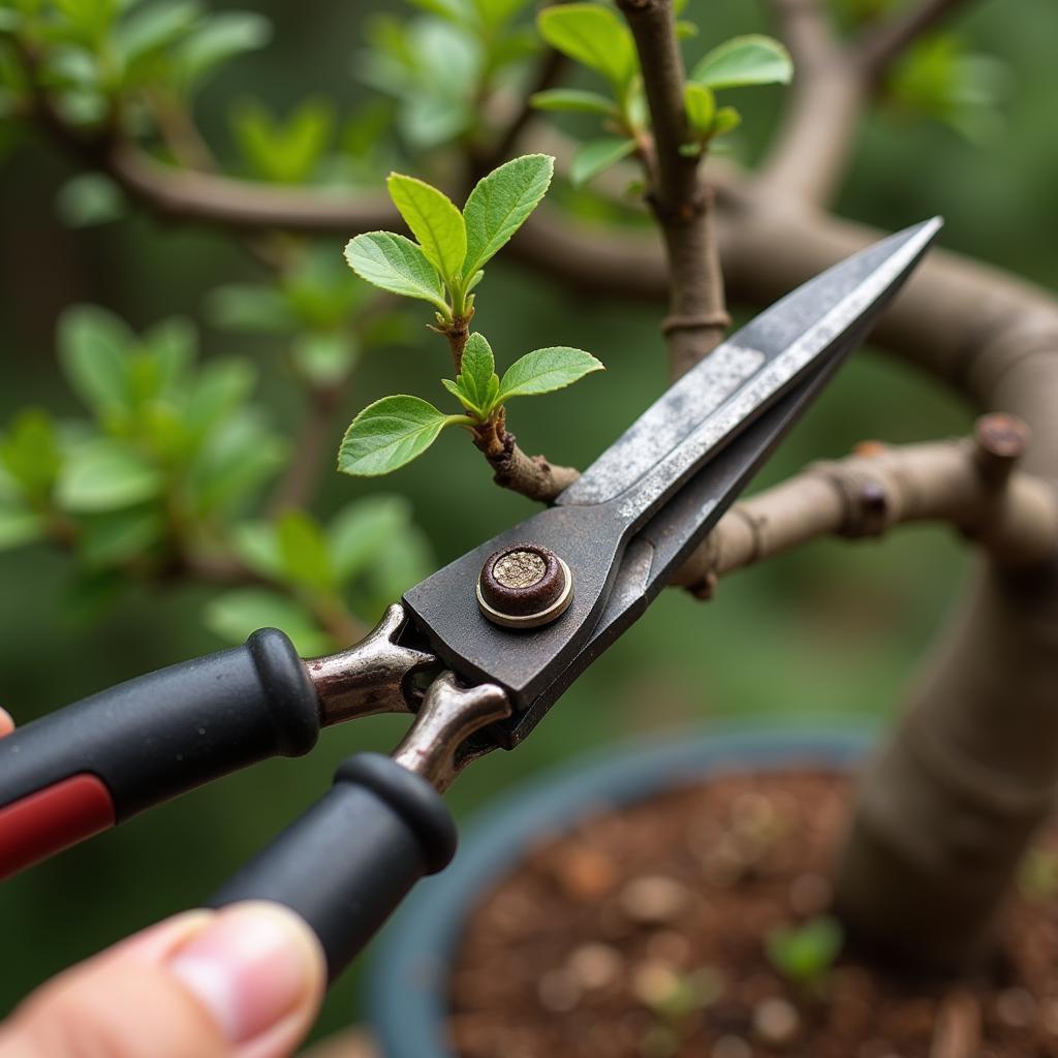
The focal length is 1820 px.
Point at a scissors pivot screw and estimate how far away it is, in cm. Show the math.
Position in the image: (524, 586)
Endpoints: (477, 592), (572, 580)
Apparent size = sqrt((572 - 477)^2 + (592 - 580)^2) = 96 px
Real size: about 1.1 cm
Depth = focal length * real size / apparent size = 1820 * 1.1 / 96 = 20.9 cm
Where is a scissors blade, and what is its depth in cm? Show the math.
Position in the image: (653, 474)
Endpoints: (449, 664), (936, 220)
Apparent size = sqrt((936 - 449)^2 + (664 - 220)^2) = 659 px
Real size: about 8.1 cm
Depth = focal length * real size / apparent size = 1820 * 8.1 / 659 = 22.4 cm
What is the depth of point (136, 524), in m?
0.298
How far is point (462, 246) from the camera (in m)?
0.196
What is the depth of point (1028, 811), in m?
0.296
